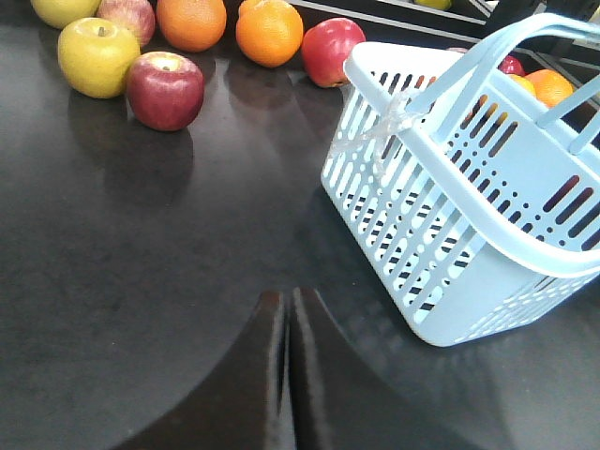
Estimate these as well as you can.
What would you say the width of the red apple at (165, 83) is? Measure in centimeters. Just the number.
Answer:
7.8
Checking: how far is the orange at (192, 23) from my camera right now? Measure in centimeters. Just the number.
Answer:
61.0
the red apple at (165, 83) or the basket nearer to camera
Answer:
basket
